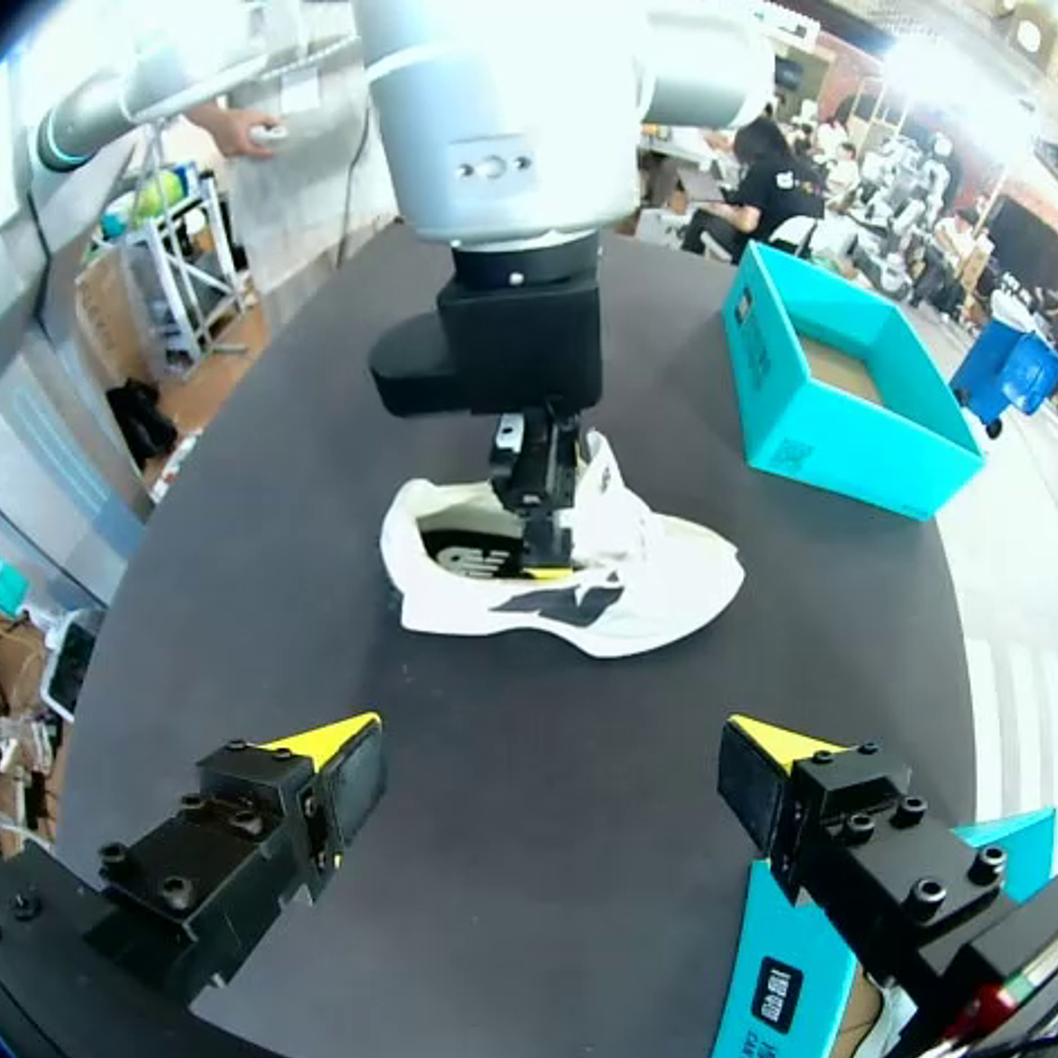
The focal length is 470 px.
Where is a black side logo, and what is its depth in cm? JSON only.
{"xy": [576, 607], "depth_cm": 33.5}
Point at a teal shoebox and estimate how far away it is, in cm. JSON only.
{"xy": [850, 409], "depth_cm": 39.6}
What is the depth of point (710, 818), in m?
0.320
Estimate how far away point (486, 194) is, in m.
0.116
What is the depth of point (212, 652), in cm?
33.0
